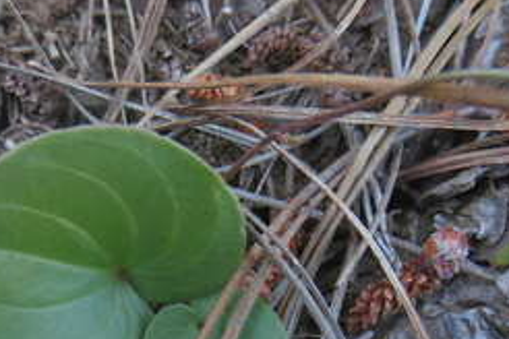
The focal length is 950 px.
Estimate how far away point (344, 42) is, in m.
0.17
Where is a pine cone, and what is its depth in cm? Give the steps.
Pixel: (412, 280)
Endpoints: (348, 327), (466, 238)
Size in pixels = √((466 − 348)² + (327 − 238)²) = 148 px
True size ≈ 2.2 cm
Distance = focal length × true size ÷ size in pixels = 950 × 2.2 ÷ 148 = 14.1 cm
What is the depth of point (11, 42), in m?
0.17
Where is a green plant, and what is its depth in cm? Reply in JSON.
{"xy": [61, 302], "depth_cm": 14.1}
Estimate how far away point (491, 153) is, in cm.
14.5
